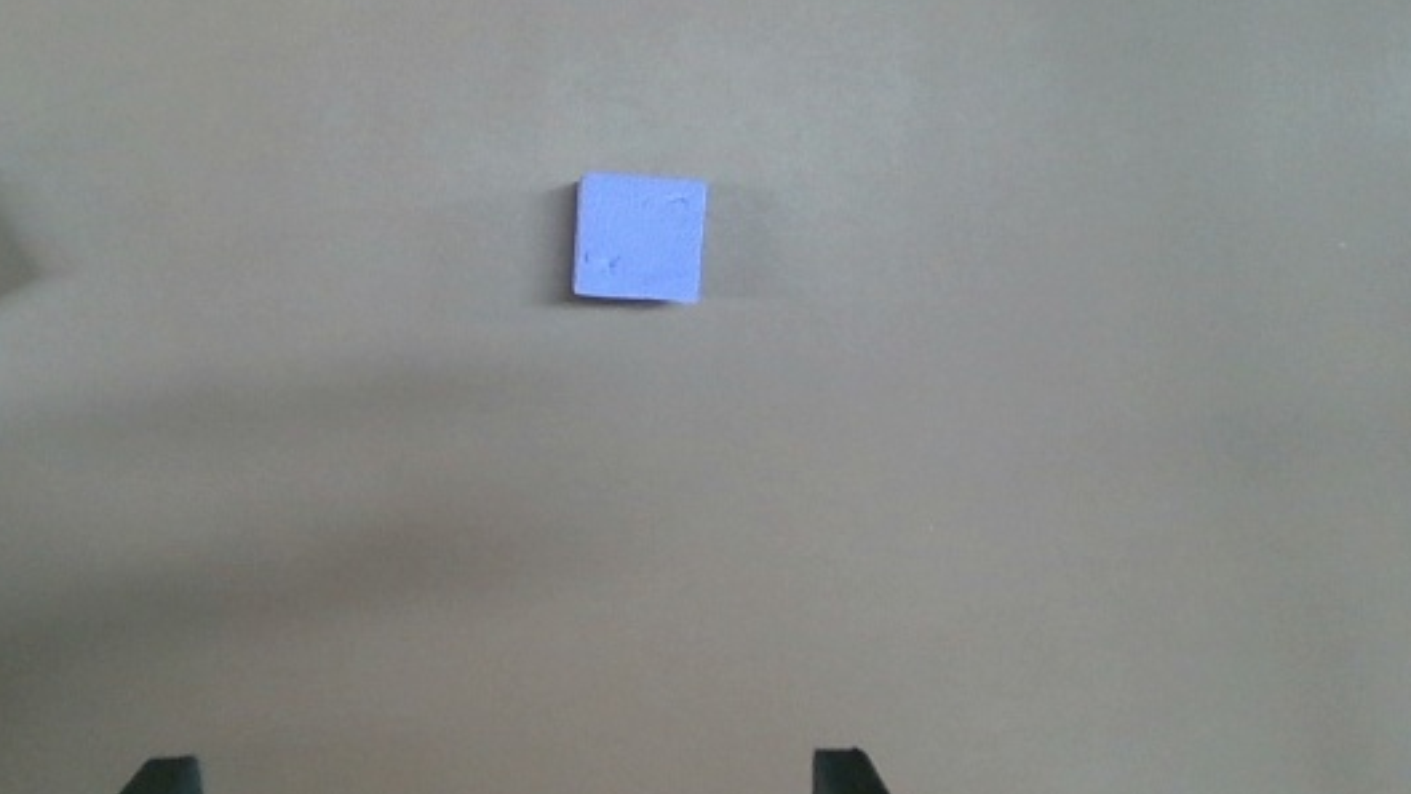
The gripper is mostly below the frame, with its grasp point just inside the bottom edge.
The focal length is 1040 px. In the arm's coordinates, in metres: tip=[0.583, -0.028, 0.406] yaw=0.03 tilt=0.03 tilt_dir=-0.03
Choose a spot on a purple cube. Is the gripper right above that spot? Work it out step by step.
Purple cube: pixel (637, 239)
Going straight down, the gripper lands at: (533, 410)
Offset right in the image ≈ 0.053 m
Offset up in the image ≈ 0.091 m
Image right, in the arm's axes = (cos(yaw), sin(yaw)) = (cos(0.03), sin(0.03)) = (1.000, 0.030)
Image up, in the arm's axes = (-sin(yaw), cos(yaw)) = (-0.030, 1.000)
Move = offset right × image right + offset up × image up = 0.053 × (1.000, 0.030) + 0.091 × (-0.030, 1.000) = (0.050, 0.093) m
New position = tip + move = (0.583, -0.028) + (0.050, 0.093) = (0.633, 0.065) m
Distance to move = √(0.050² + 0.093²) = 0.106 m
Lined up (within 0.02 m)? 0.106 ≥ 0.02, so no
